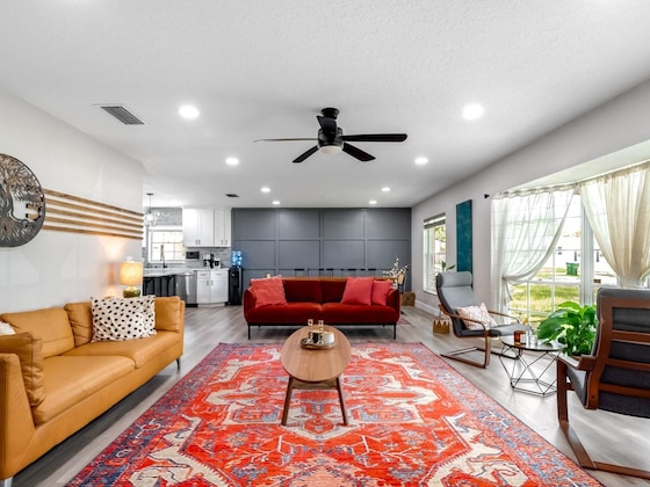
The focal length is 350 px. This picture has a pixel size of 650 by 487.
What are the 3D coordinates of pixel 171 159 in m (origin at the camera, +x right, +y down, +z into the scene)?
(-2.15, -1.16, 4.87)

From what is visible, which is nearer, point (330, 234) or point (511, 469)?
point (511, 469)

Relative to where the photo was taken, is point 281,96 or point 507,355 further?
point 507,355

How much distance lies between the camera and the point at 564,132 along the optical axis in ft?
12.0

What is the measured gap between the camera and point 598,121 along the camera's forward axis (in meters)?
3.22

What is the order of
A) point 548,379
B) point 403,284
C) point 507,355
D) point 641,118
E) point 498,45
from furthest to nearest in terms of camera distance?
1. point 403,284
2. point 507,355
3. point 548,379
4. point 641,118
5. point 498,45

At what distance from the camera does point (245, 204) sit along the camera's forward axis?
29.4ft

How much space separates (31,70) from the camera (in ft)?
8.34

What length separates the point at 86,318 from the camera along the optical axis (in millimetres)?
3118

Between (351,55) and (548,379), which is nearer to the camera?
(351,55)

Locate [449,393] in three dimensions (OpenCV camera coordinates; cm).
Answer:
(107, 130, 302)

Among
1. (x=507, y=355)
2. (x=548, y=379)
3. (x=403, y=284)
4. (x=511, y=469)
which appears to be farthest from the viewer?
(x=403, y=284)

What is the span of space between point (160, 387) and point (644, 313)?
139 inches

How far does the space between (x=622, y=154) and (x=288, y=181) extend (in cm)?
450

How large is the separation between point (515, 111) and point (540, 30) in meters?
1.24

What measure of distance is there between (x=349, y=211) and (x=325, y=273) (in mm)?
1793

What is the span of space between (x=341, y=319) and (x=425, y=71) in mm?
3568

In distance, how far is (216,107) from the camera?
3.18 meters

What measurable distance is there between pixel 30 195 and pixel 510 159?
208 inches

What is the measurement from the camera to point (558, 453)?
2.08 meters

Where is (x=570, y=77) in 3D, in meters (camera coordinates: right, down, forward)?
(1.81, -1.23, 2.70)

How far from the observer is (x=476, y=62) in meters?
2.49

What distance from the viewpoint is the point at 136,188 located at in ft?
16.3
